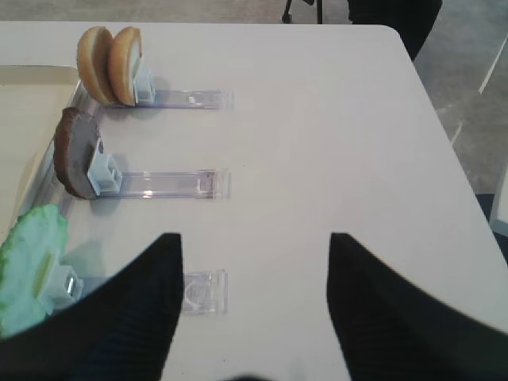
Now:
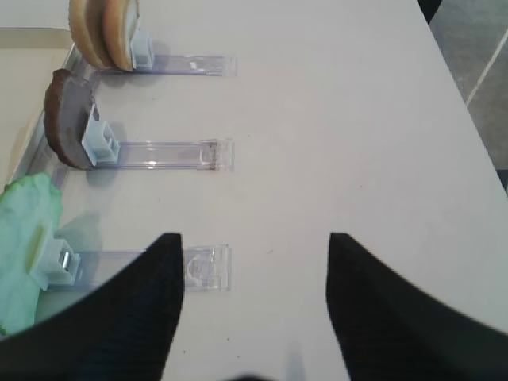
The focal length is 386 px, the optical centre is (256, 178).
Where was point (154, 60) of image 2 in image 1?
[155, 95]
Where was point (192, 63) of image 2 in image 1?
[190, 98]
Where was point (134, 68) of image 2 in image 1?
[136, 103]
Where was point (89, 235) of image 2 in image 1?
[92, 261]
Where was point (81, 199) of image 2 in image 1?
[85, 227]
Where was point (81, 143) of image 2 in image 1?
[87, 175]
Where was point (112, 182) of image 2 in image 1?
[114, 210]
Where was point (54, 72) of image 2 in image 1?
[63, 110]
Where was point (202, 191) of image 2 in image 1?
[199, 219]
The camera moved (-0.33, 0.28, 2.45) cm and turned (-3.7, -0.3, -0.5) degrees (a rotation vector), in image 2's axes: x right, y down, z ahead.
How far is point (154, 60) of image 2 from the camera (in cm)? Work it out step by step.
In image 1: (155, 95)
Lens distortion: small
Corrected for the turn = (155, 95) rotated by (3.7, 0.3, 0.5) degrees = (156, 68)
Shift in y = 68 - 60 = 8 px, too small to triangulate
Estimated depth ~ 49.9 cm
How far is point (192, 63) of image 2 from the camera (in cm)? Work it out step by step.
In image 1: (190, 98)
Lens distortion: small
Corrected for the turn = (190, 98) rotated by (3.7, 0.3, 0.5) degrees = (192, 71)
Shift in y = 71 - 63 = 8 px, too small to triangulate
Estimated depth ~ 49.8 cm
